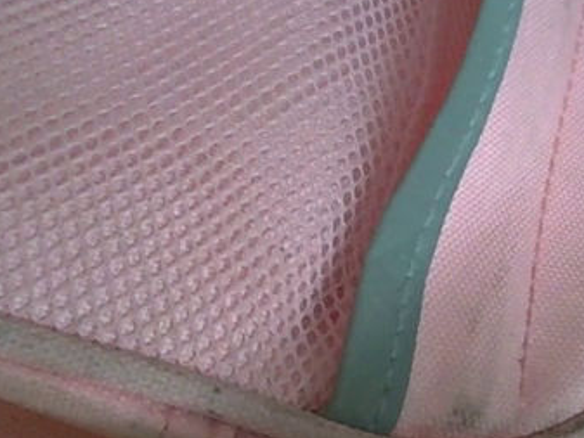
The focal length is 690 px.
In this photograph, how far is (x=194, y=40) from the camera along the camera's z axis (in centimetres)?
8.7

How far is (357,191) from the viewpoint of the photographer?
91 millimetres

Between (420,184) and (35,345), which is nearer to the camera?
(35,345)

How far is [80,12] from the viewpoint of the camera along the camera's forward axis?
8.2 centimetres

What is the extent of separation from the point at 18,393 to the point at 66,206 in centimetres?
2.0

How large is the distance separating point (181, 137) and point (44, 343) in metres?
0.028

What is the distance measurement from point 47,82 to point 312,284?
0.124 ft

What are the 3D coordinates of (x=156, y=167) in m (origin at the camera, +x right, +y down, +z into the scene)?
(-0.015, -0.006, 0.080)

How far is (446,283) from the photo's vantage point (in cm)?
9.5

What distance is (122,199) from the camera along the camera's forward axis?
79 mm

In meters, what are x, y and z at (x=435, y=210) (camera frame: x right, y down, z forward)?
(0.019, -0.001, 0.090)

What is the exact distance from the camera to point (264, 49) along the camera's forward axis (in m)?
0.090

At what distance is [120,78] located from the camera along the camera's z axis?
3.22 inches

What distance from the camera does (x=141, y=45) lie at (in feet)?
0.275

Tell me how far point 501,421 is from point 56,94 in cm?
7.3

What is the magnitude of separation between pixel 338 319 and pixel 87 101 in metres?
0.039

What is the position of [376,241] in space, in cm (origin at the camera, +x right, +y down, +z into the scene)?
(1.1, 0.3, 8.9)

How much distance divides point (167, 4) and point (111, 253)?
1.24 inches

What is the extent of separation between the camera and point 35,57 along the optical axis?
79 millimetres
